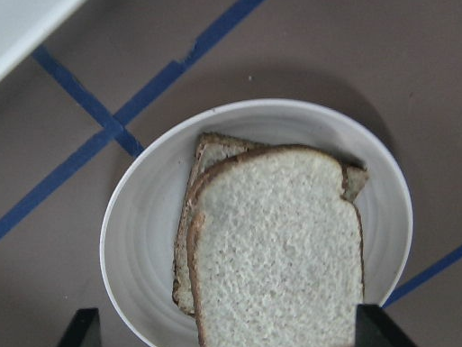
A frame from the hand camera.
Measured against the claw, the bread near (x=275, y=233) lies right.
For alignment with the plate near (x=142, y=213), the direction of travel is left.
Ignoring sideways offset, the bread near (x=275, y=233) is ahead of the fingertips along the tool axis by 8 centimeters.
